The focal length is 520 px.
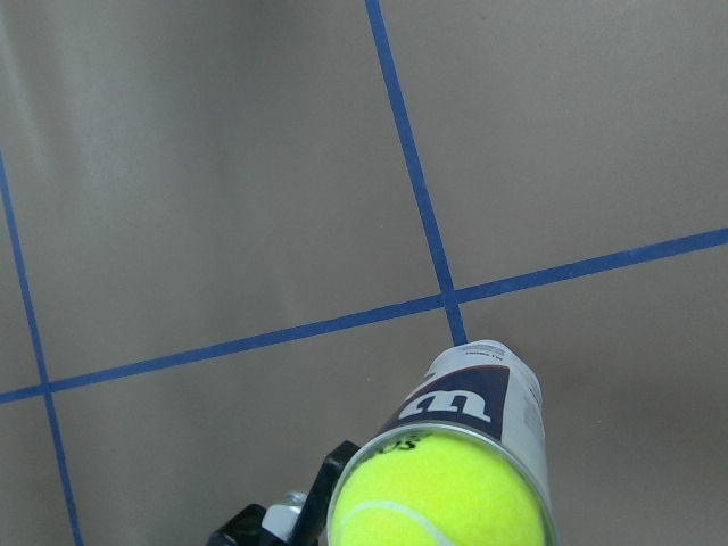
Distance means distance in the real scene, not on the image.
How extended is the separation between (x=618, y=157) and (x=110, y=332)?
442 mm

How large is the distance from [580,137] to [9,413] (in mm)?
580

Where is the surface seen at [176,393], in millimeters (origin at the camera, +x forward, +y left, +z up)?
(460, 164, -107)

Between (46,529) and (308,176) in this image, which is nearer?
(308,176)

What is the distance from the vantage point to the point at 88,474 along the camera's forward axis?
49.6 cm

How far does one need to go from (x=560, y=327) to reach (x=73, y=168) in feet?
1.461

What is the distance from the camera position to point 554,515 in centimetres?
36.5

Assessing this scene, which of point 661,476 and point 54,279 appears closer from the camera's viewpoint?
point 661,476

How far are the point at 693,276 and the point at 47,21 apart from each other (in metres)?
0.584

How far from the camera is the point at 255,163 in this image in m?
0.428

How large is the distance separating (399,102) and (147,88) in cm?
23.0

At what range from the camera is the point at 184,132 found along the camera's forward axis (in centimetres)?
44.8

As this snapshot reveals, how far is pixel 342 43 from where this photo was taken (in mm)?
401

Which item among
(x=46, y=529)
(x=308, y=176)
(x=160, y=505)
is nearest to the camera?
(x=308, y=176)

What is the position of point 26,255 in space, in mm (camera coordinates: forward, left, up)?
(510, 329, 15)

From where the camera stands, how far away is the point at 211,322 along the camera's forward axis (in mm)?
447

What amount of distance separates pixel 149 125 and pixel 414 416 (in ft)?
1.268

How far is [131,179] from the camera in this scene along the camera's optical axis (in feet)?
1.534

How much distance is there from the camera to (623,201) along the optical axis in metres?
0.344

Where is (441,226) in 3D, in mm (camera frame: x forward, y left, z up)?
(383, -57, 32)

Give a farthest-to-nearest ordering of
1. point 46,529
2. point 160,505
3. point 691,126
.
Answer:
1. point 46,529
2. point 160,505
3. point 691,126

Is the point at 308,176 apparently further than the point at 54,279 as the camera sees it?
No

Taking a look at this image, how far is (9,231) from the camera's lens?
1.691 feet
